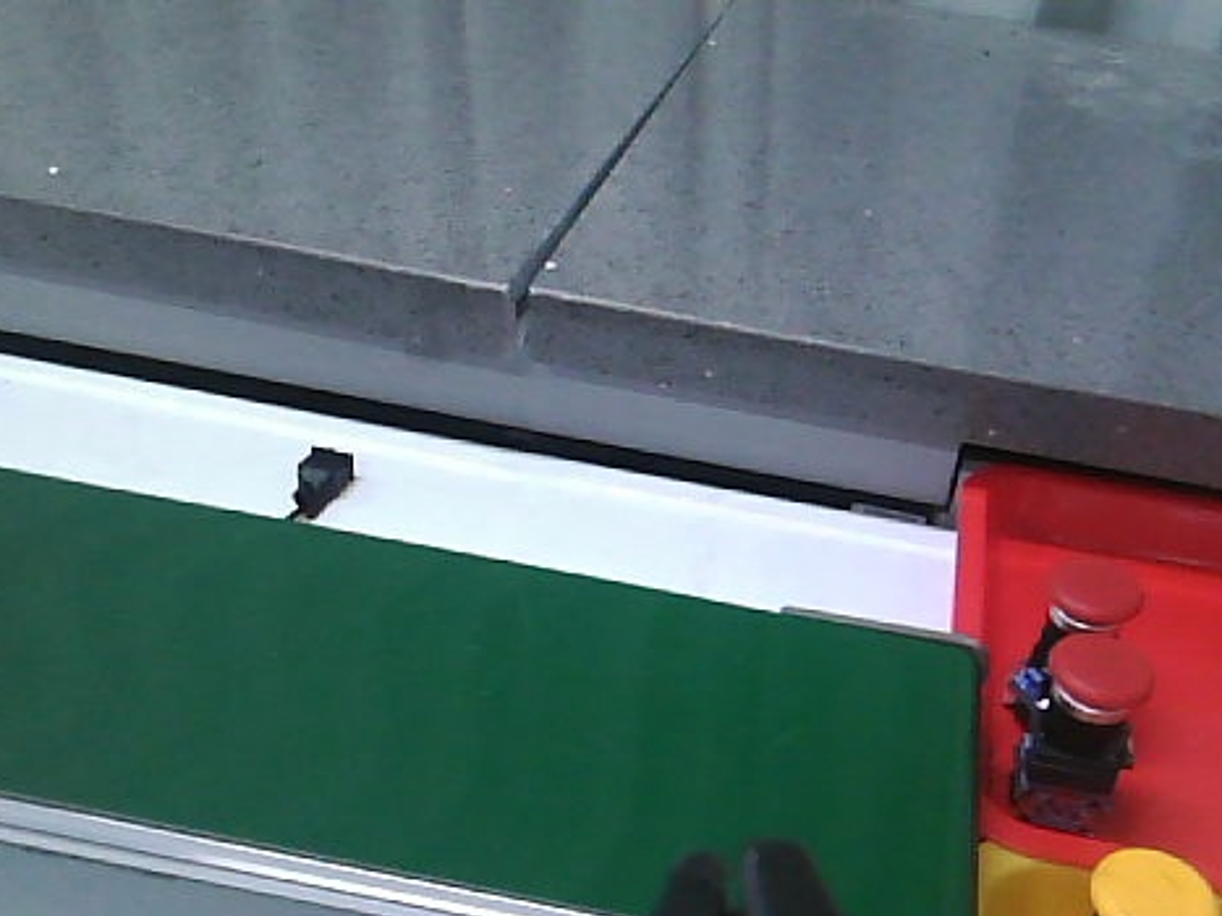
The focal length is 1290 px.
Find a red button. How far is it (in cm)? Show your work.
Position in the image: (1095, 590)
Edge pixels: (1050, 592), (1142, 592)
Span in the image = 1142 - 1050 = 92 px
Physical span ~ 3.5 cm
Depth = focal length * physical span / span in the image = 1290 * 3.5 / 92 = 49.1 cm
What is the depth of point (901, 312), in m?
0.631
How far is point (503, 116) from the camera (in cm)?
78.0
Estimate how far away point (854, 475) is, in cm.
65.5
